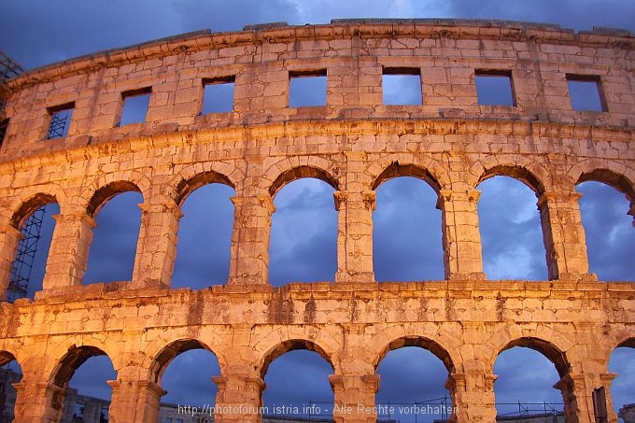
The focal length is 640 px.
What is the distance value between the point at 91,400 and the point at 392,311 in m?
20.1

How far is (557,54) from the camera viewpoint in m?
16.3

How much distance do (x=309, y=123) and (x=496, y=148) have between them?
14.3 feet

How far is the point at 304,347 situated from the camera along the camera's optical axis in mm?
13414

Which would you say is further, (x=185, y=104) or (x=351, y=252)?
(x=185, y=104)

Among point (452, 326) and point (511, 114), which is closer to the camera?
point (452, 326)

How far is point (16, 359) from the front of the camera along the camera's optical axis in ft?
47.0

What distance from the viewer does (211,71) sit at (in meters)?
16.6

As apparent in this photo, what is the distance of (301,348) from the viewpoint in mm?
13562

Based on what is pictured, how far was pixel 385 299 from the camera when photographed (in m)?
13.0

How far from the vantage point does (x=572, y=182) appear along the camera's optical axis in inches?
568

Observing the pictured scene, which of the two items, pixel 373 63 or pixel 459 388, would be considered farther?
pixel 373 63

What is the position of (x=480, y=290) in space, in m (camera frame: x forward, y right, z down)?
(12.92, 3.28, 1.60)

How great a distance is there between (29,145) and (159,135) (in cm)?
436

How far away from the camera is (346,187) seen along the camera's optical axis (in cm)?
1445

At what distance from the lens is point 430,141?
1488 cm

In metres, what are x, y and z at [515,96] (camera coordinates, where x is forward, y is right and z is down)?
(15.64, 4.81, -2.80)

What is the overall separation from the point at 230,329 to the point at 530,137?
8100 millimetres

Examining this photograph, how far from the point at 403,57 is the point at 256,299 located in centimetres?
723

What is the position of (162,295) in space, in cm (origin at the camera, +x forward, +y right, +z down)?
(1359, -327, 178)

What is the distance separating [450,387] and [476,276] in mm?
2292
